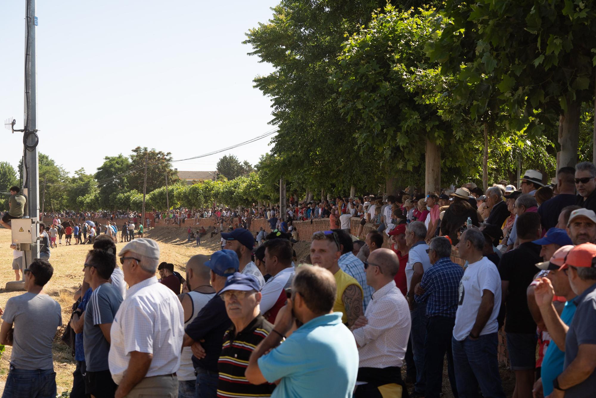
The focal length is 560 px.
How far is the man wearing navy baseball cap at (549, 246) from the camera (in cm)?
446.1
